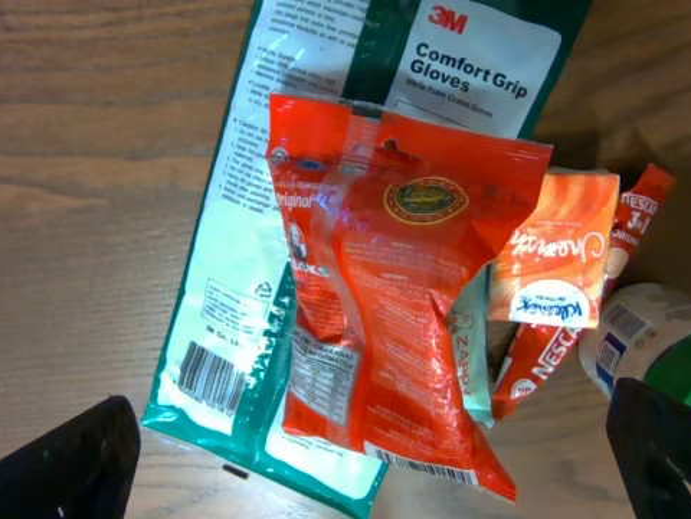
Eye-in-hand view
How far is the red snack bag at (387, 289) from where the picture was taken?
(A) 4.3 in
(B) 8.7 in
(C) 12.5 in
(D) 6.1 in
D
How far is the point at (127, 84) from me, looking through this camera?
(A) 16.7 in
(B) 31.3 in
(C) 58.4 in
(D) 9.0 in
D
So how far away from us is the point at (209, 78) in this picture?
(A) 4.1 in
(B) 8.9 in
B
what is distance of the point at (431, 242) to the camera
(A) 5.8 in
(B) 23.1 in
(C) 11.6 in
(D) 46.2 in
A
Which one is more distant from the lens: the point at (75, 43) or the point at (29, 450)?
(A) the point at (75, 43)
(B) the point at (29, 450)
A
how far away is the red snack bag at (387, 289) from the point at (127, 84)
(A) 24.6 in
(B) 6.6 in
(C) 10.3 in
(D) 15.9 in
B
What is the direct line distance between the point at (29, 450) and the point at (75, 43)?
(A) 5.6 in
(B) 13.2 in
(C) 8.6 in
C
